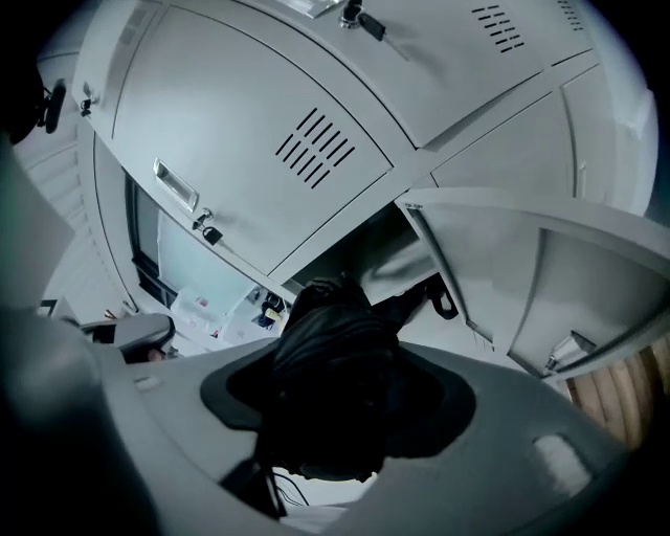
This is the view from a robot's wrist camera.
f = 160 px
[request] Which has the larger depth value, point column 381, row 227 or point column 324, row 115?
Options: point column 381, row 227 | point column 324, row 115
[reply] point column 381, row 227
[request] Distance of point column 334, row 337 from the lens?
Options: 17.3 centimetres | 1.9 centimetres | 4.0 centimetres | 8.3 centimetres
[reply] 8.3 centimetres
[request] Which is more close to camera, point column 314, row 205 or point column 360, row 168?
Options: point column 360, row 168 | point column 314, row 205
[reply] point column 360, row 168
